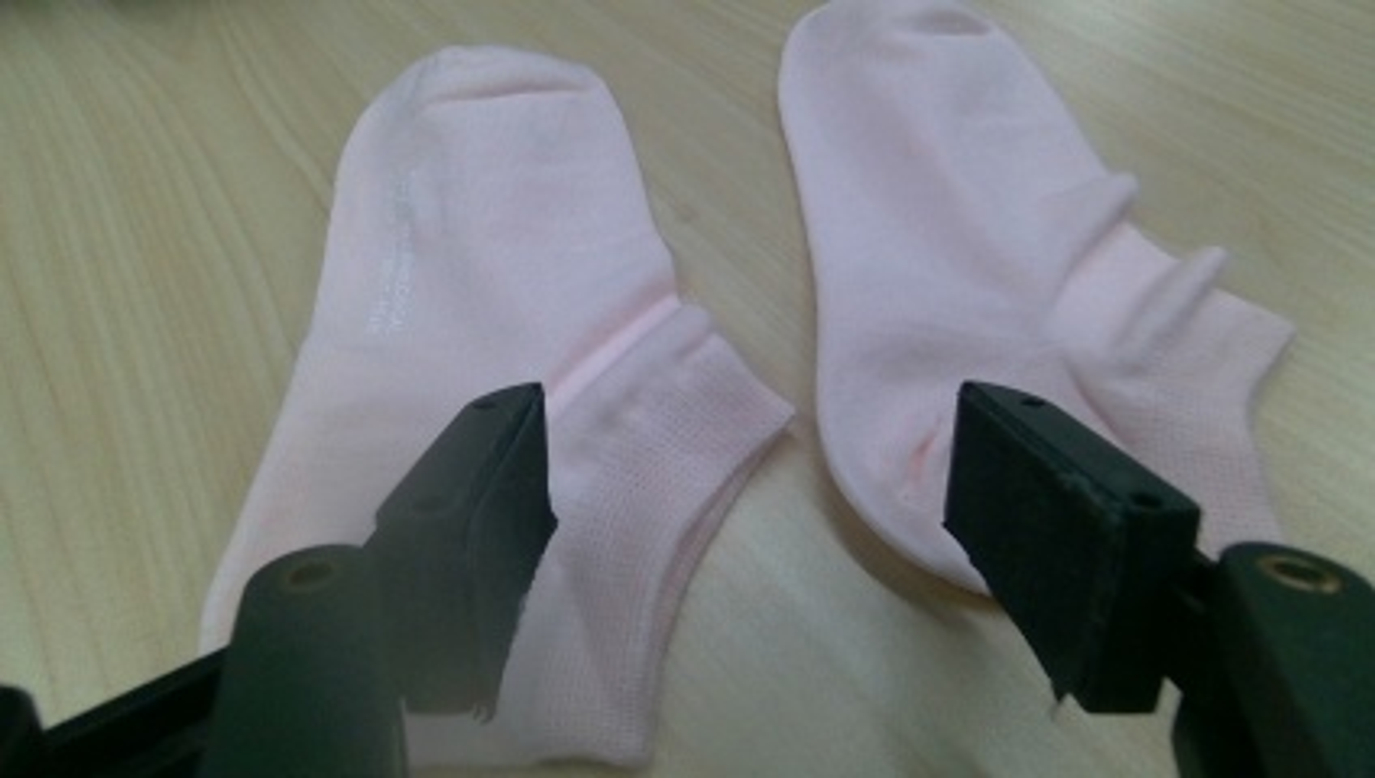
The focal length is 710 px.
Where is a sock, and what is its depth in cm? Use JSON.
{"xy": [993, 280], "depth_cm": 15.2}
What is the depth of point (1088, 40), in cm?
21.1
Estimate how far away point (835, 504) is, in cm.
12.5
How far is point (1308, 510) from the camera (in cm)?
12.0
